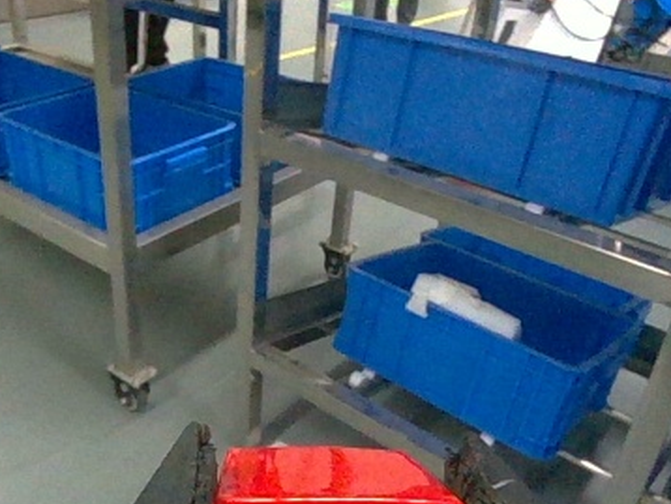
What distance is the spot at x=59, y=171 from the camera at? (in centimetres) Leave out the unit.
151.2
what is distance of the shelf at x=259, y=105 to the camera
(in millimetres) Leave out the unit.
1161
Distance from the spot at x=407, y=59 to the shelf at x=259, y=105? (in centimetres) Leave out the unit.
23.8
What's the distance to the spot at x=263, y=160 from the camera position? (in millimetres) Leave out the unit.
1210
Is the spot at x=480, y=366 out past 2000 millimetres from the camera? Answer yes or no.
no
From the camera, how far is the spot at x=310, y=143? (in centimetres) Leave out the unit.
115.0
